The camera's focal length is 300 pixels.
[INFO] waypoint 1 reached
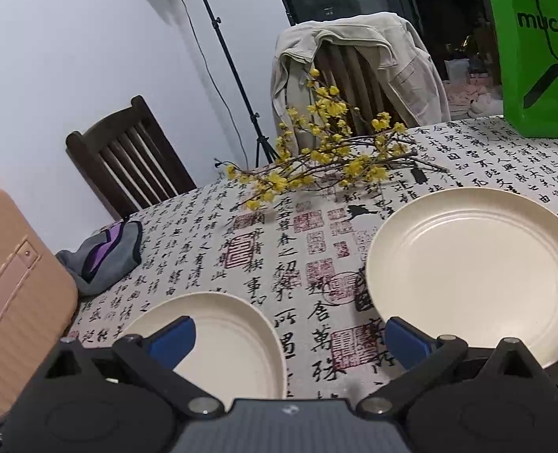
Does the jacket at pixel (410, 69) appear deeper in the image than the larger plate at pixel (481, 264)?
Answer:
Yes.
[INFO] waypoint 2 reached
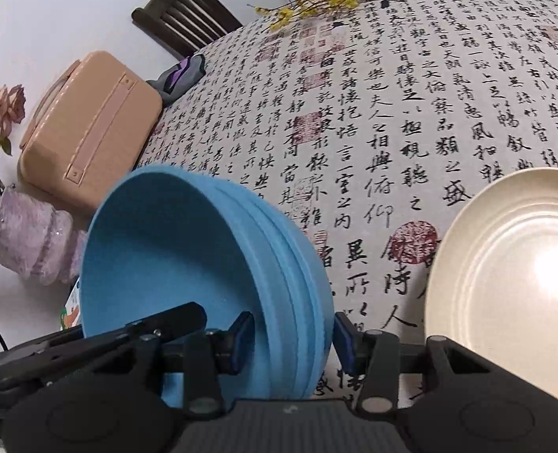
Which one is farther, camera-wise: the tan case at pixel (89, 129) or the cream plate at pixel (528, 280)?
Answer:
The tan case.
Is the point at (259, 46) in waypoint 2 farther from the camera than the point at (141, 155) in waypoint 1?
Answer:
No.
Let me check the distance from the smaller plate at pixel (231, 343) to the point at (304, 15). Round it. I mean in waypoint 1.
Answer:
186 cm.
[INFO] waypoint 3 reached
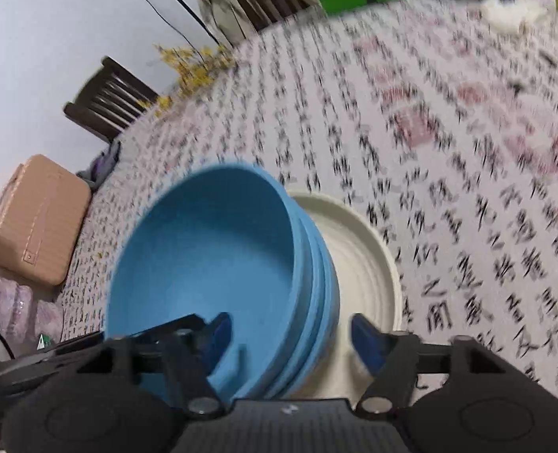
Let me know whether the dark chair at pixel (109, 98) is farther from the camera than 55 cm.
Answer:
Yes.
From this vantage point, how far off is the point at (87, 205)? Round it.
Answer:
71 cm.
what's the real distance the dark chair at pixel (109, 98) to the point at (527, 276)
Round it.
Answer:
140 cm.
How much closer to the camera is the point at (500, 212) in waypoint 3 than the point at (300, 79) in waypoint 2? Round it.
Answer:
20 cm.
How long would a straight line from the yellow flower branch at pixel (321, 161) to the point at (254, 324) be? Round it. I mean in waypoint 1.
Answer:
23 cm.
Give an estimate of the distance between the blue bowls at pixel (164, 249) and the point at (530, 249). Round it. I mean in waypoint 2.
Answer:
27 cm.
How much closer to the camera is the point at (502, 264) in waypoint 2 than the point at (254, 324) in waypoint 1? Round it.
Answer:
6 cm.
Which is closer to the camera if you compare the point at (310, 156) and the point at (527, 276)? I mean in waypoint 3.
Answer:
The point at (527, 276).
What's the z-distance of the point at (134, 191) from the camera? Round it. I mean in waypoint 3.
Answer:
57 cm.
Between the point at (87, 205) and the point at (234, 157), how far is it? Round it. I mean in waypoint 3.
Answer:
56 cm.
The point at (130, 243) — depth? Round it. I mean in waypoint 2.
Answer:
17 cm.
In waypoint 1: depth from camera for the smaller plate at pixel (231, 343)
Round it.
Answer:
24 cm.
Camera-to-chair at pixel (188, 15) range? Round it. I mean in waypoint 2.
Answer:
86 cm.
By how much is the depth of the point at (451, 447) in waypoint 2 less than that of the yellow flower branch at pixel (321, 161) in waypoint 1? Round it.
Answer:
34 cm.
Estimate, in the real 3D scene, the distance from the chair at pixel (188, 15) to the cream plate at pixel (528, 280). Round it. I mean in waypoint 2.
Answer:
121 cm.
